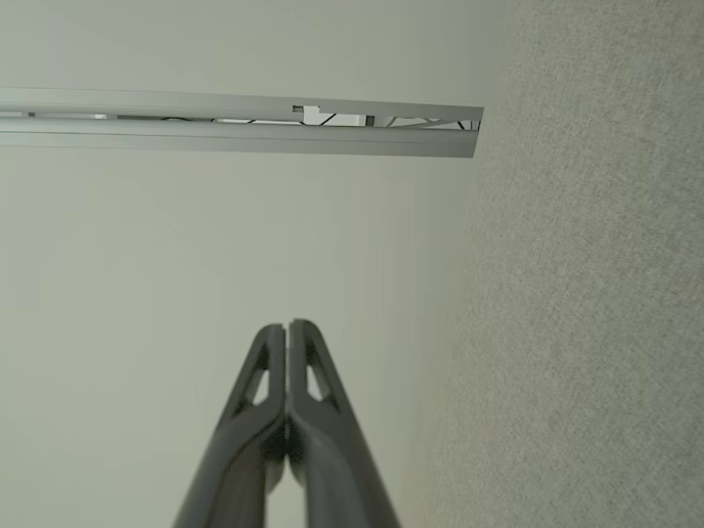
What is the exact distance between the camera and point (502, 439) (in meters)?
0.304

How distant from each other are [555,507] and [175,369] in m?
0.662

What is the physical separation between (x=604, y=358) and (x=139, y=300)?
652 millimetres

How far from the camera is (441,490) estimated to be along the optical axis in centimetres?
41.8

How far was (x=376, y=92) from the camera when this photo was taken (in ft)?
2.223

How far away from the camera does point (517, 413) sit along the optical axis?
0.954ft

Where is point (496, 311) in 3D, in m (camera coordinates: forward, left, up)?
(0.330, -0.089, -0.030)

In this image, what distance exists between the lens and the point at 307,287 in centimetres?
77.2

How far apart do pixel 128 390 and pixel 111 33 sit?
533mm

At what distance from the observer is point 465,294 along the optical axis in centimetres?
38.9

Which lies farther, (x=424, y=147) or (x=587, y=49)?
(x=424, y=147)

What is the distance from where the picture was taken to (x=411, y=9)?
25.17 inches

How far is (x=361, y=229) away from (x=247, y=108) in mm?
226

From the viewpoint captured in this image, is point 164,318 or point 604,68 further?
point 164,318

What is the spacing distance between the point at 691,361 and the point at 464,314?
214 millimetres

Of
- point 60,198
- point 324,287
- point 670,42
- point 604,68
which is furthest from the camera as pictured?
point 324,287

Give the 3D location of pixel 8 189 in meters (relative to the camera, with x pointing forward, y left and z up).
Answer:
(0.621, 0.456, 0.101)

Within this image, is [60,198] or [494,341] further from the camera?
[60,198]

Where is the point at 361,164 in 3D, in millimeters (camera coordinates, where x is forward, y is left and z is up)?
(686, -10, 132)

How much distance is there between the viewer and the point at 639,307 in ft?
0.666

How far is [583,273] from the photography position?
23.9 cm

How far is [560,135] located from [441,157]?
457 millimetres

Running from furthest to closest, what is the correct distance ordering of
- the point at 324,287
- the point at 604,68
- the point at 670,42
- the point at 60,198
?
the point at 324,287
the point at 60,198
the point at 604,68
the point at 670,42
